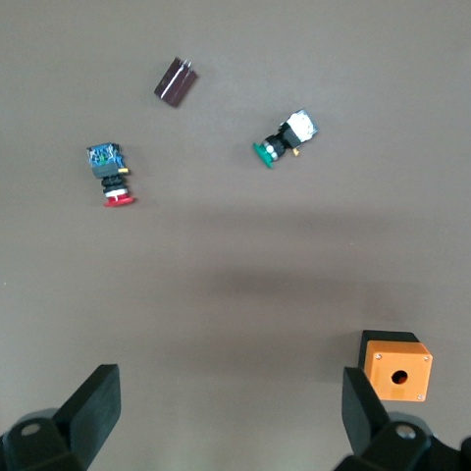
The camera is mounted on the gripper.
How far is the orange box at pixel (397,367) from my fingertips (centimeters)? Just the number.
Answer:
40.3
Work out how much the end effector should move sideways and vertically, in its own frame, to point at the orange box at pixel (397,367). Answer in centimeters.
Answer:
19.7 right, 15.1 down
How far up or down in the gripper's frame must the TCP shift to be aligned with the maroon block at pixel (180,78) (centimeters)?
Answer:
21.6 up
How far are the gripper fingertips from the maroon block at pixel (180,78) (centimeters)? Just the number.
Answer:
39.5
